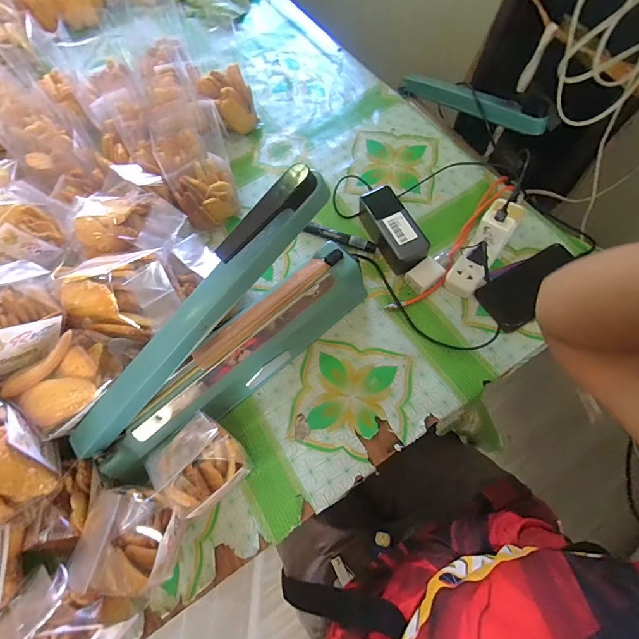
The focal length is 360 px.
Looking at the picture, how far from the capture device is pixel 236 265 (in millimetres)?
351

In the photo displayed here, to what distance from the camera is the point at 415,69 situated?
1279mm

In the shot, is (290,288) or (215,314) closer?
(215,314)

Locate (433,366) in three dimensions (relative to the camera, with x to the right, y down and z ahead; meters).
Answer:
(0.156, 0.063, 0.495)

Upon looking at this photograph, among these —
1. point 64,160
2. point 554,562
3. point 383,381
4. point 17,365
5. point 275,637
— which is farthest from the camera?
point 275,637

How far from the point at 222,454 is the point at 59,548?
20.6 cm

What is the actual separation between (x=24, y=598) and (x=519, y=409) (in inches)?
42.43

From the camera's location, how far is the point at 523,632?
21.4 centimetres

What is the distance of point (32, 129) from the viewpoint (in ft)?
1.94

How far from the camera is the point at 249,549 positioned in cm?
42.2

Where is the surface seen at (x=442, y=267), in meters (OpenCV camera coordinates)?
(0.181, -0.077, 0.532)

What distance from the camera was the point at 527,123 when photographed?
61.8 centimetres

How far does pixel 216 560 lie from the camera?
420 millimetres

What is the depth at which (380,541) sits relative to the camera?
48.8 cm

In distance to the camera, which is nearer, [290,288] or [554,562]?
[554,562]

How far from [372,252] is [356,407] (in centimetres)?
24.8

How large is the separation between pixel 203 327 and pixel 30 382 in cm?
18.0

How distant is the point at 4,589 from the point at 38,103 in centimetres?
73.5

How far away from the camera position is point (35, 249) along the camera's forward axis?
456 millimetres

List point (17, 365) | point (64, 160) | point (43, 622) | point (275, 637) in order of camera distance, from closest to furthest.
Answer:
point (43, 622) → point (17, 365) → point (64, 160) → point (275, 637)

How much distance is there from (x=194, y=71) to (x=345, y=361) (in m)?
0.58

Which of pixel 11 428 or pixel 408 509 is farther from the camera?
pixel 408 509

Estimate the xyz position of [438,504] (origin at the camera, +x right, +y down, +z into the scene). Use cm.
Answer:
(16.3, 25.2, 50.4)
